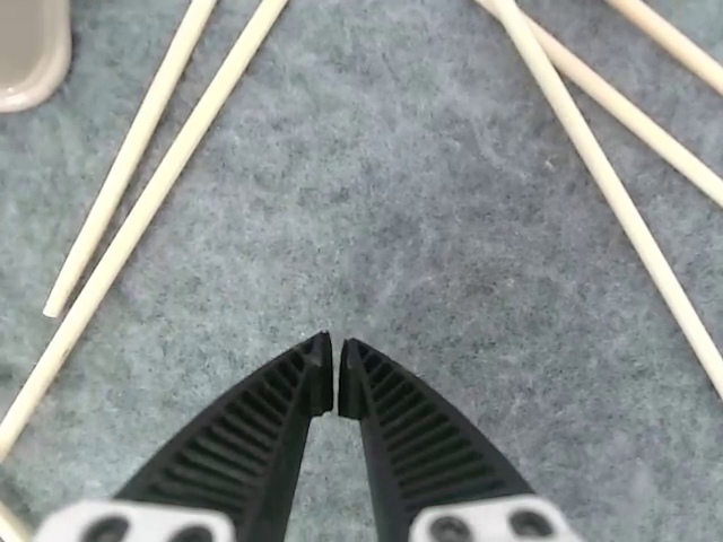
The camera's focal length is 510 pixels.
**Who is nearer to the camera, the point at 180,515 or the point at 585,289?**
point at 180,515

**Camera-to-point at 81,173 range? [mm]**
153

**How far would I have to move to get from the point at 81,173 to the point at 279,125 in a straight line? [mm]**
60

**Give the depth of the point at 279,125 relative to the camera. [mm]**
154

**What is the direct line distance between the point at 347,143 and the point at 566,70? [mm]**
68

**what depth is the point at 347,143 at
[mm]**
155

**What distance is the point at 613,314 from the camera at? [mm]**
156

